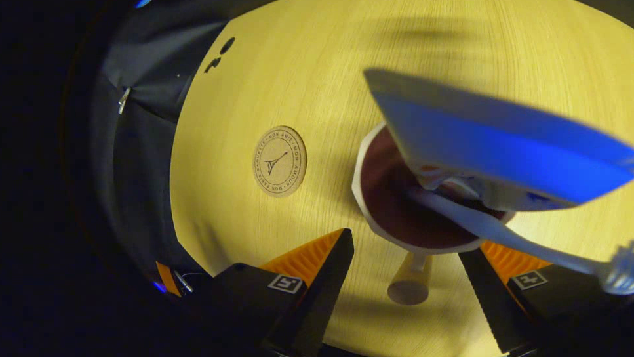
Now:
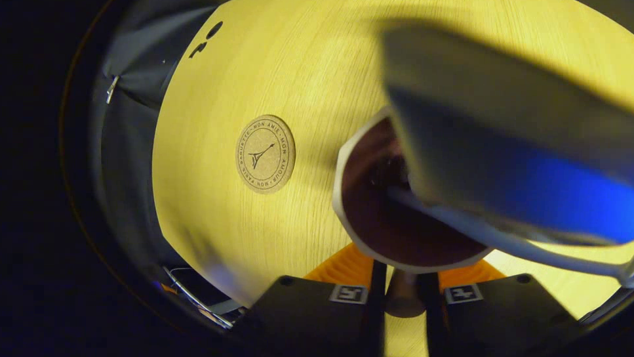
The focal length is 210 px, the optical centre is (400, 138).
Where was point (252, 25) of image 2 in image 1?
[263, 42]
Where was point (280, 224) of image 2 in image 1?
[293, 225]
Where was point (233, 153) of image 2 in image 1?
[249, 161]
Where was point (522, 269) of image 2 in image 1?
hidden
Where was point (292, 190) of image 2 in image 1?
[303, 193]
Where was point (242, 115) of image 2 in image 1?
[257, 125]
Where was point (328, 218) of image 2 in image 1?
[336, 218]
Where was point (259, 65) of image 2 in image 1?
[272, 79]
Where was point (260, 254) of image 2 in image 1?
[273, 254]
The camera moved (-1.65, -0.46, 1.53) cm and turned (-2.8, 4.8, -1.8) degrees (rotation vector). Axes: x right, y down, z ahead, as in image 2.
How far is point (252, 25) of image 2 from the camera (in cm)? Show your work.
Same point in image 1: (263, 42)
Lens distortion: too large to triangulate
Depth ≈ 23.8 cm
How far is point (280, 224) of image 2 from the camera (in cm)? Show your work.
Same point in image 1: (293, 225)
Lens distortion: too large to triangulate
Depth ≈ 18.4 cm
